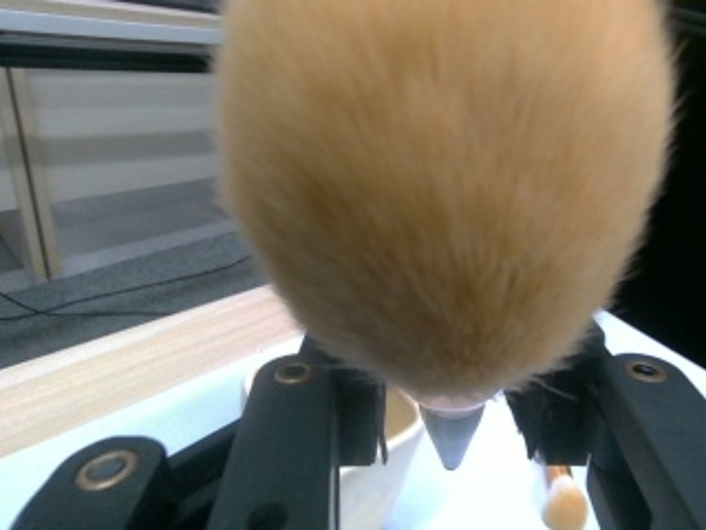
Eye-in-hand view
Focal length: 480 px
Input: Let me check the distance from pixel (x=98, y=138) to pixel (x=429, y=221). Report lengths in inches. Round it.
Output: 58 inches
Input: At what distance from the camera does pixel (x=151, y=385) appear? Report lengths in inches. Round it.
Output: 16 inches
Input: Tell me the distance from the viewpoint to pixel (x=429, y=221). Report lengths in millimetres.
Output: 51 millimetres
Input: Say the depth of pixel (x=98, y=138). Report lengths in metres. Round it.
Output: 1.32 metres
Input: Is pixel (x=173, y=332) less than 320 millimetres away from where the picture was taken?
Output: no
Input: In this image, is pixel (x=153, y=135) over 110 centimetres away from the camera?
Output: yes
